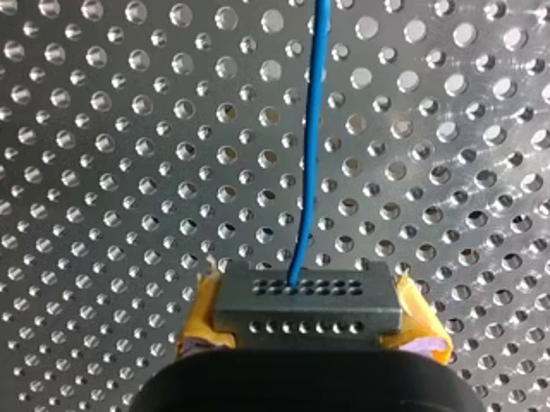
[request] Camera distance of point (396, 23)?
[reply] Depth: 214 millimeters.
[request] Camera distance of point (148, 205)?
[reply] Depth: 266 millimeters.
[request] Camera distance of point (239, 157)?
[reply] Depth: 248 millimeters.
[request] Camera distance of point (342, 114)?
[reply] Depth: 232 millimeters.
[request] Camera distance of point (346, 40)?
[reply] Depth: 220 millimeters.
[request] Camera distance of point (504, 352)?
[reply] Depth: 265 millimeters.
